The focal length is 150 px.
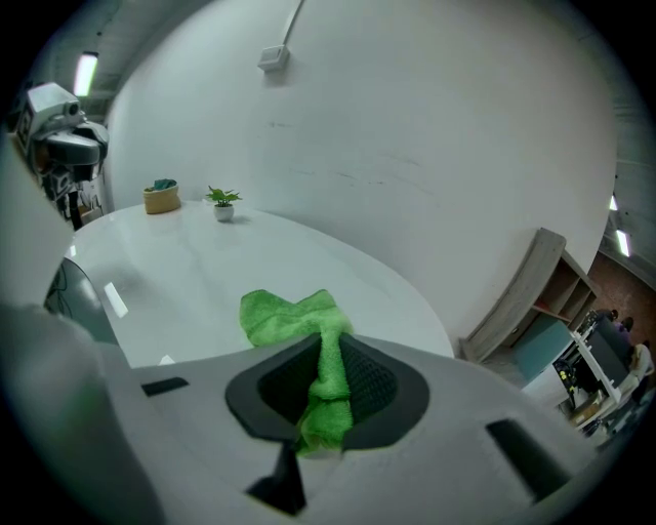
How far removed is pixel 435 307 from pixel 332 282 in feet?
1.773

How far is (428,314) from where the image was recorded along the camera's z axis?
236mm

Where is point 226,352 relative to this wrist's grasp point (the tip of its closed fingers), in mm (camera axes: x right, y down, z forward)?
(-96, 41, 16)

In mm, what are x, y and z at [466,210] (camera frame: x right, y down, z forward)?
(440, -150, 384)

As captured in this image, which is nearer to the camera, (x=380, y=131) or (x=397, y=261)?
(x=380, y=131)

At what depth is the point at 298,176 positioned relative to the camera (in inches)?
18.62

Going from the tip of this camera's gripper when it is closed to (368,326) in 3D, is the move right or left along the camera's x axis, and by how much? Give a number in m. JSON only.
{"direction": "right", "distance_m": 0.060}

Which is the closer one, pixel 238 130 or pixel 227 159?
pixel 238 130

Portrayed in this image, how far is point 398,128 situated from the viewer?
344 millimetres

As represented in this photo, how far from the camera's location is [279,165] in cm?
46.9

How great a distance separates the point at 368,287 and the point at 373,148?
39.8 cm

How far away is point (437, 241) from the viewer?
45.0 centimetres

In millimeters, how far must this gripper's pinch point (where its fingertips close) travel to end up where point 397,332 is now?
142

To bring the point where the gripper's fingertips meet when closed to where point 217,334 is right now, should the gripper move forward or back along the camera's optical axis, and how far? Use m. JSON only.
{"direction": "forward", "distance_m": 0.030}

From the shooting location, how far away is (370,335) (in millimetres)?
181

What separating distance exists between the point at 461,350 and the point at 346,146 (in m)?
1.030

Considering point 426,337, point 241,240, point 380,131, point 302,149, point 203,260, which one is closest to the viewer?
point 426,337

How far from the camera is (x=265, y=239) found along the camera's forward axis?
1.171 feet

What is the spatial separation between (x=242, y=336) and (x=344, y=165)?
0.486 meters

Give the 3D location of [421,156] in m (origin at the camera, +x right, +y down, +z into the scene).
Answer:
(0.270, -0.296, 0.361)

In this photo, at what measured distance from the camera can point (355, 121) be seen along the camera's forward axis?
36.3cm

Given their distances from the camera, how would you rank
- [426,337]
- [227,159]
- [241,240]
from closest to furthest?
[426,337] → [241,240] → [227,159]

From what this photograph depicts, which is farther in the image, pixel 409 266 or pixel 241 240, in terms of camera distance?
pixel 409 266

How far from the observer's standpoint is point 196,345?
4.62 inches

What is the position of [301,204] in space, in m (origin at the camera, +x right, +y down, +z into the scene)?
(-0.094, -0.184, 0.510)

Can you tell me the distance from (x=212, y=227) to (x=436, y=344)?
551 millimetres

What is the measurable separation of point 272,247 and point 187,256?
6.90 inches
